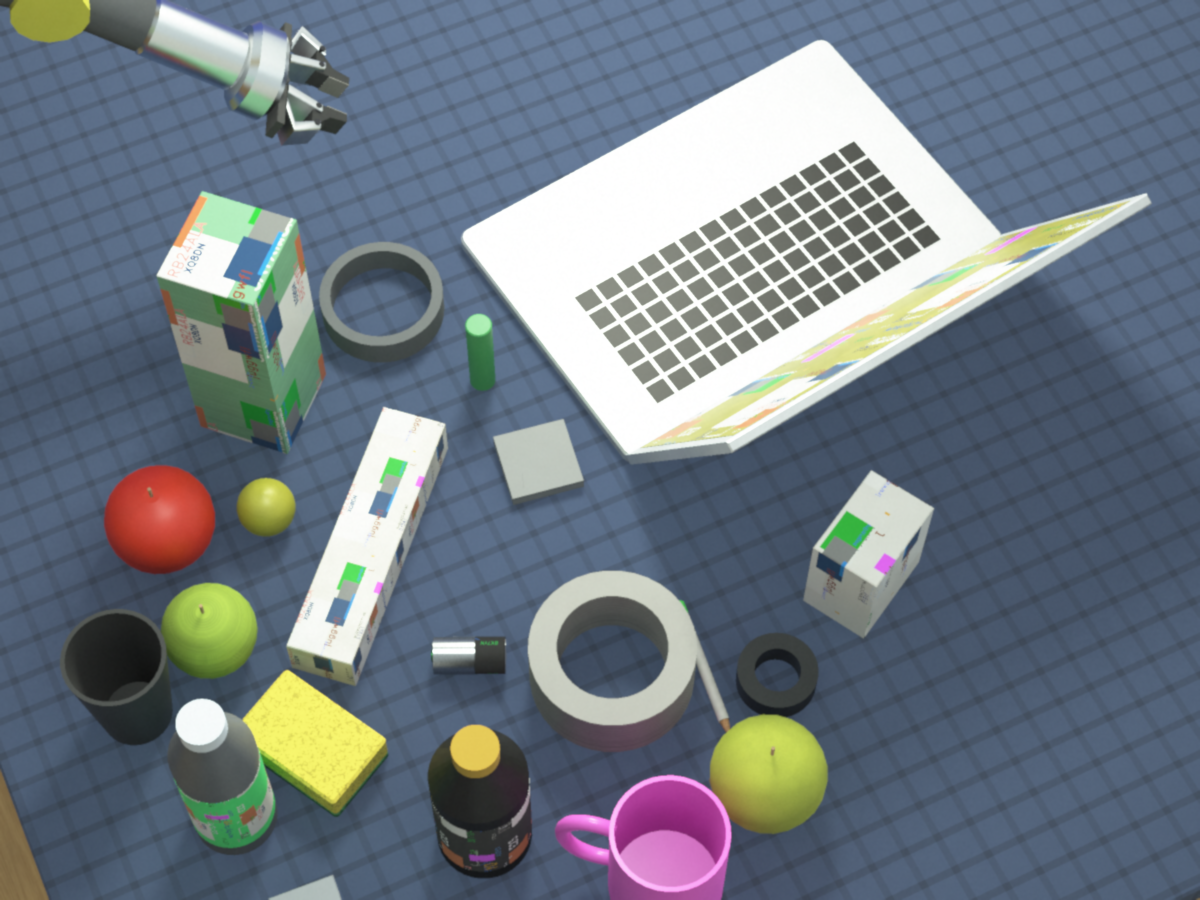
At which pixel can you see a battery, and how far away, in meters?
[469,655], 1.600 meters

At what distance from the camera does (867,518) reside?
1585 millimetres

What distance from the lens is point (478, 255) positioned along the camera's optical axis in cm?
177.4

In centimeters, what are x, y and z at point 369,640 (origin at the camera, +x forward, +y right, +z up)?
(161.8, -16.0, -13.2)

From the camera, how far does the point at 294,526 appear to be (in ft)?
5.495

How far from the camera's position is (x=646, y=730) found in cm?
157.1

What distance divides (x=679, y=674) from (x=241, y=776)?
0.304 metres

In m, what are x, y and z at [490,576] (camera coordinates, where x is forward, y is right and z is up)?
(1.656, -0.078, -0.090)

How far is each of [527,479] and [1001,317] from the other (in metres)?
0.385

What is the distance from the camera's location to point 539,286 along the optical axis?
5.778ft

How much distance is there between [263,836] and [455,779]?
180 millimetres

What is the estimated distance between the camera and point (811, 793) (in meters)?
1.520

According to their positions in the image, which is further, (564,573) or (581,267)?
(581,267)

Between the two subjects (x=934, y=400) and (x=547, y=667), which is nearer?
(x=547, y=667)

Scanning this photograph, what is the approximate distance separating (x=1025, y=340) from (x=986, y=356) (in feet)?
0.110

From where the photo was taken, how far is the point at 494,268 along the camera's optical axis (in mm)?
1769

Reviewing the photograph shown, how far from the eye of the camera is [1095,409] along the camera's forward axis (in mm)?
1725
